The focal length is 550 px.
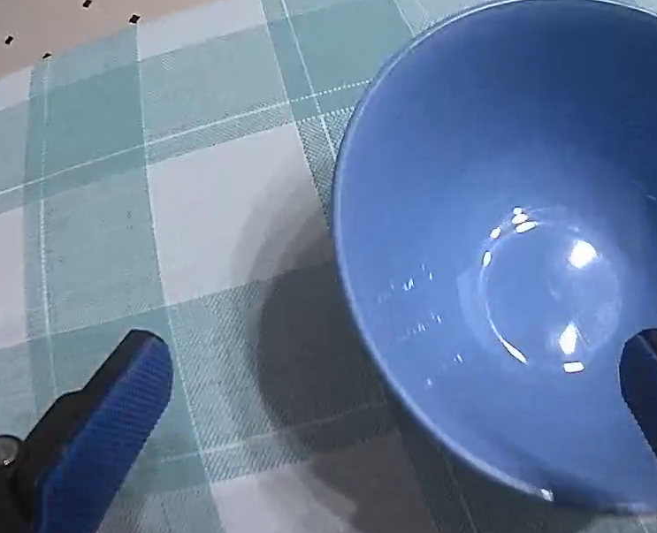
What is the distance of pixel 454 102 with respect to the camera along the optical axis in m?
0.172

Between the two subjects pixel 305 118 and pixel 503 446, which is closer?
pixel 503 446

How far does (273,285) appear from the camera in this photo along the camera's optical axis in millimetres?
227

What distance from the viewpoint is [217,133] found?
0.845 feet

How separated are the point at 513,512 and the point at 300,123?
19.7 cm

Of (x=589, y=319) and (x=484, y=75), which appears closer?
(x=484, y=75)

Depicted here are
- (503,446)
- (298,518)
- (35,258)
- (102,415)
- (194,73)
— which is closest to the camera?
(102,415)

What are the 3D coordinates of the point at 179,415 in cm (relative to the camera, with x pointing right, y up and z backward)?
(-6.1, -6.2, -21.0)

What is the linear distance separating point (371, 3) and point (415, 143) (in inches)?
6.32

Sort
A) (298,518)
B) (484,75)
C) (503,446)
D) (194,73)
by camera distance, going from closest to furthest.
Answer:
(503,446) < (484,75) < (298,518) < (194,73)

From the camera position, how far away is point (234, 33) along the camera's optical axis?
0.281m

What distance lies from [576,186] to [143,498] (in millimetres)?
218

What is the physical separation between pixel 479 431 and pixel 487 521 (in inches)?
2.81

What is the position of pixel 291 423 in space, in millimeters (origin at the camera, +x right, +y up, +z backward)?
(-15, -62, -206)

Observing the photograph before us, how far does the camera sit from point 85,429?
0.277ft

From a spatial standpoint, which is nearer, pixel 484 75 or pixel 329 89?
pixel 484 75

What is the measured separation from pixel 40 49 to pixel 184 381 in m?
0.985

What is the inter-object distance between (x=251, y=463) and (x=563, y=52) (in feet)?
0.639

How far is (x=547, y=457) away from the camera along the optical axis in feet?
0.470

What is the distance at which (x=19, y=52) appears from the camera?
0.917m

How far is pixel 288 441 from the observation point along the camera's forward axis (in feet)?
0.667

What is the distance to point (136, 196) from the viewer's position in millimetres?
248

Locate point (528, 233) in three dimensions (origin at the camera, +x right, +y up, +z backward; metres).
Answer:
(0.079, 0.012, -0.204)
